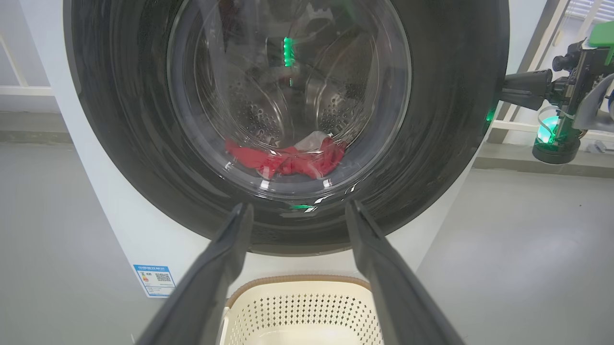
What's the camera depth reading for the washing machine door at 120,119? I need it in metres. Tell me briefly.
Around 0.274 m.
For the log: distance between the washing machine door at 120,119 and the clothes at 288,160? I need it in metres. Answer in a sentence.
They're about 0.241 m apart.
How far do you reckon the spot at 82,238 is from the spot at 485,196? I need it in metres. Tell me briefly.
roughly 1.588 m
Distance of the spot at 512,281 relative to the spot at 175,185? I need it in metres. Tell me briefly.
Around 0.921 m.
